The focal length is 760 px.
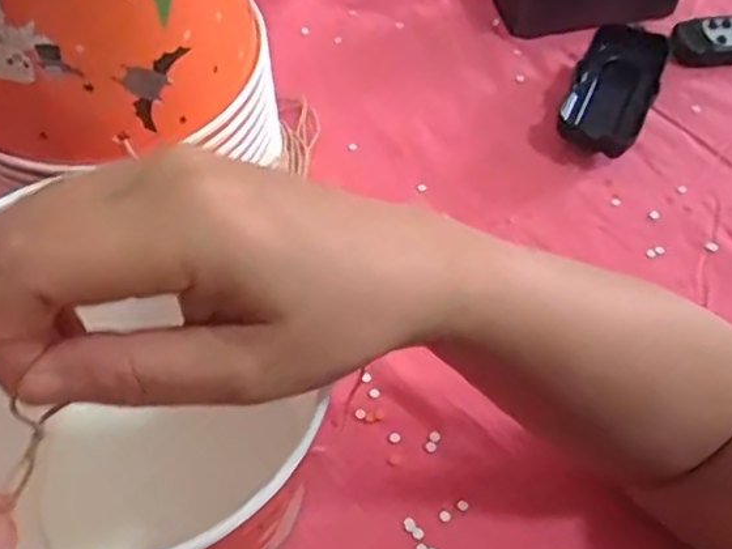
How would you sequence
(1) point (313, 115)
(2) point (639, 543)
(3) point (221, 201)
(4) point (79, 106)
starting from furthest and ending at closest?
(1) point (313, 115) > (2) point (639, 543) > (4) point (79, 106) > (3) point (221, 201)

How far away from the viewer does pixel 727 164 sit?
0.508 m

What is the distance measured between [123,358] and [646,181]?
400 millimetres

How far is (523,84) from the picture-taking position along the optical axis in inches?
21.13

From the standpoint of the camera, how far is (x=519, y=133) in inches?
20.26

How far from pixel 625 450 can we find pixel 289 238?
19.4cm

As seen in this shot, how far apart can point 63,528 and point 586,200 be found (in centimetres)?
35.4

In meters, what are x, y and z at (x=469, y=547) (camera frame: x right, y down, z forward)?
(0.049, 0.130, 0.356)

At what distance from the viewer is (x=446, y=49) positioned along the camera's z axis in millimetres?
566

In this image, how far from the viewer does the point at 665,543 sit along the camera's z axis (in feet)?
1.146

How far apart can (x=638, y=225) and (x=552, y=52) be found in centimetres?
16.5

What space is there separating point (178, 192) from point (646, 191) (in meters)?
0.389

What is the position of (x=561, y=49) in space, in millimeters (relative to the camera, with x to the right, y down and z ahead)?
(142, -164, 568)

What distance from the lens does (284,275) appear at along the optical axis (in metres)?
0.180

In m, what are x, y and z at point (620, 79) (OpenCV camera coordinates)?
(0.173, -0.133, 0.532)

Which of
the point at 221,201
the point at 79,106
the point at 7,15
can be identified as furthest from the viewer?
the point at 79,106

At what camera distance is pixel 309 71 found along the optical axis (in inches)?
21.27

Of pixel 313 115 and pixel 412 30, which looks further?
pixel 412 30

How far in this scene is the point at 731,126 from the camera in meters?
0.526

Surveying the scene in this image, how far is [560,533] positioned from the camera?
358mm

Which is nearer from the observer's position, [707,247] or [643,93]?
[707,247]

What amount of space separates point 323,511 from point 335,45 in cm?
34.3

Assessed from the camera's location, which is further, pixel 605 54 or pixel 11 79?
pixel 605 54
